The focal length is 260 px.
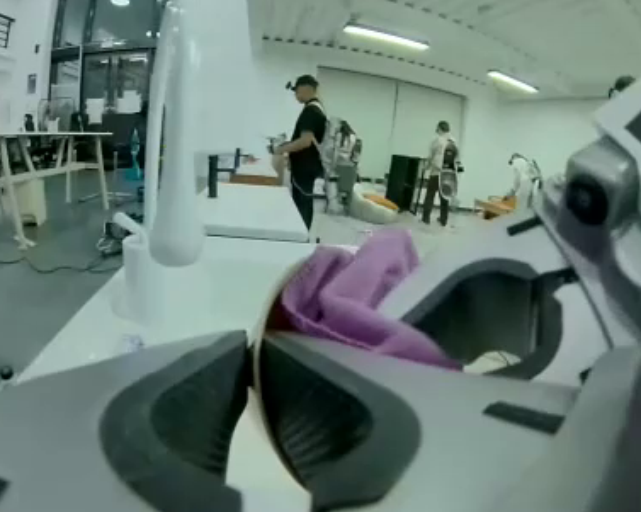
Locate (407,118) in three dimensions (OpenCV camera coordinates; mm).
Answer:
(1791, -2552, 4577)

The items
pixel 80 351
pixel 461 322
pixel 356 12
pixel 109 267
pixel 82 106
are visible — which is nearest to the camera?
pixel 461 322

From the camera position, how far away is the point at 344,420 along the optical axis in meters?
0.073

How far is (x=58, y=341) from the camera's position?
179 millimetres

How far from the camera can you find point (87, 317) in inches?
8.93

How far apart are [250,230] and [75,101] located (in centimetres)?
597.3

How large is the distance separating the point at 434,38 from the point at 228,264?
4467 millimetres

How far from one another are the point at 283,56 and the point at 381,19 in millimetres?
1839

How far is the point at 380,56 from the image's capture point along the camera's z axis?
3957mm

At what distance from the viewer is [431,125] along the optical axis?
15.486 ft

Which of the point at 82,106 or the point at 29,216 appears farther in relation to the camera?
the point at 82,106

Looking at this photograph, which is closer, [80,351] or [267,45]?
[80,351]

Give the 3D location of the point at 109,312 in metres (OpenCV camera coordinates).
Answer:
(-0.259, 0.085, 0.258)

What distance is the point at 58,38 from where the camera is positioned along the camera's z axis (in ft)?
7.324

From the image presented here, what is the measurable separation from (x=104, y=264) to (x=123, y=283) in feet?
3.999

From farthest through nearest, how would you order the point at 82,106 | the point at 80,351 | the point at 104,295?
1. the point at 82,106
2. the point at 104,295
3. the point at 80,351

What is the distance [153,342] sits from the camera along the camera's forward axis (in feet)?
0.870

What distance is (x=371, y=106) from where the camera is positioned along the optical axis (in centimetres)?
436.4

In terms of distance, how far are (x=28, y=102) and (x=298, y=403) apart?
6828 millimetres

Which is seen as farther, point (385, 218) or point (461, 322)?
point (385, 218)

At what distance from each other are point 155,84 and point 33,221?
2199 millimetres

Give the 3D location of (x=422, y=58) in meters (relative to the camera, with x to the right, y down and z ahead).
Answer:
(2.101, -3.449, 3.913)

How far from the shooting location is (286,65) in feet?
12.038
